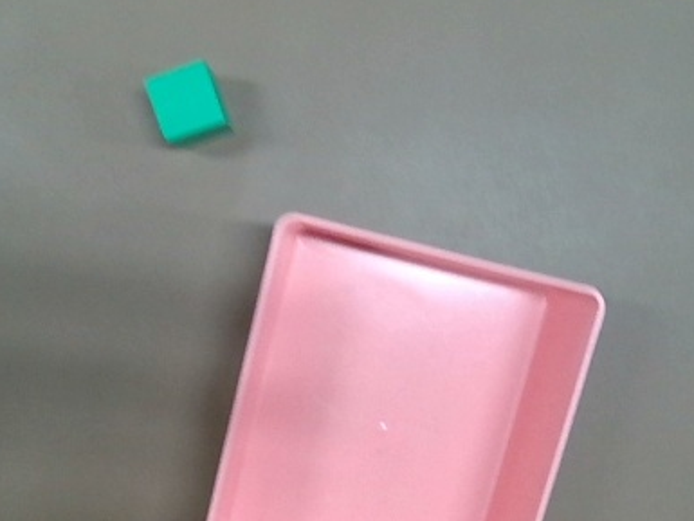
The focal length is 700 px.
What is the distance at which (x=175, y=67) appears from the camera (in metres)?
0.585

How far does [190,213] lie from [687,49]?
43.0cm

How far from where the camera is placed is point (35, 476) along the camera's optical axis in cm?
59.6

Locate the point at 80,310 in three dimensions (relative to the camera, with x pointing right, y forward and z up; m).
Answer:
(-0.229, 0.591, -0.044)

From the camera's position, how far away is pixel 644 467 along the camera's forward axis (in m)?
0.600

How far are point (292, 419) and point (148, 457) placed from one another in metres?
0.132

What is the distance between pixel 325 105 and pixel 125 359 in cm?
27.4

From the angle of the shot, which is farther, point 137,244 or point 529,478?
point 137,244

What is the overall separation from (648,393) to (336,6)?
41.8 centimetres

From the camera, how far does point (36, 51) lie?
583 mm

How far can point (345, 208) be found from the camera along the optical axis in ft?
1.935

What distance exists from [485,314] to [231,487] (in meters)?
0.258

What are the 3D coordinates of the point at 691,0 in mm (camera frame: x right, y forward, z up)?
(278, 586, 208)

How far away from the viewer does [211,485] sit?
597 millimetres

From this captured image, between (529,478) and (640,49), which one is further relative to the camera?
(640,49)

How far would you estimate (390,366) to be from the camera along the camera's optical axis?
0.595 metres

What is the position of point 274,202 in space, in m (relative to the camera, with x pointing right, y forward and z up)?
(-0.061, 0.590, 0.047)

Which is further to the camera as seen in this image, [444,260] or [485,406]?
[485,406]

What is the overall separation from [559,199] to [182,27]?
0.340 meters

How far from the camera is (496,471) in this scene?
598 millimetres

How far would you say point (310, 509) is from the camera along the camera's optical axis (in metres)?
0.600
